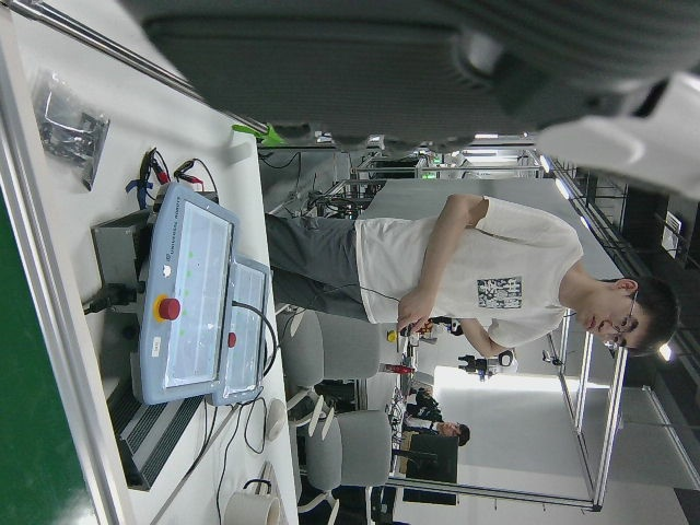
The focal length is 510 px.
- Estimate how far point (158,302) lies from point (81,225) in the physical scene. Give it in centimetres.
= 13.6
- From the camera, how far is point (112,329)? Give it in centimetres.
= 69.0
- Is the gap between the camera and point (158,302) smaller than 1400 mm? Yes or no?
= Yes.
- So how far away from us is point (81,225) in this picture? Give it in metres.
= 0.642
